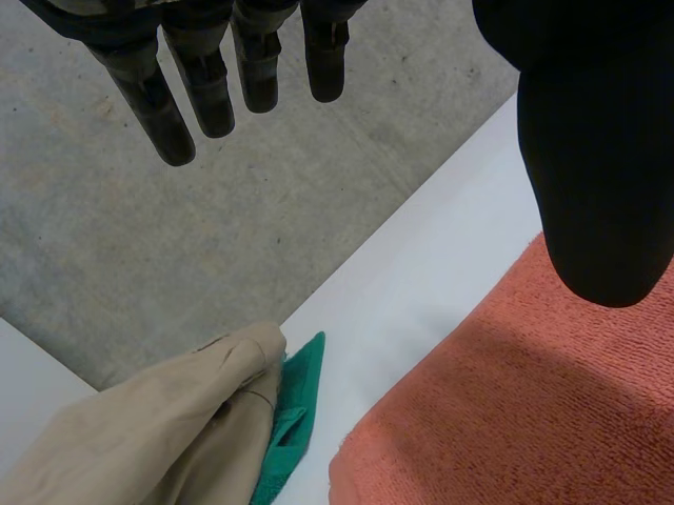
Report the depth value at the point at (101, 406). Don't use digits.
Thirty-four centimetres.
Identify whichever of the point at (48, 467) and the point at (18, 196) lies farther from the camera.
The point at (18, 196).
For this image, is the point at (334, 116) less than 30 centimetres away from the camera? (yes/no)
No.
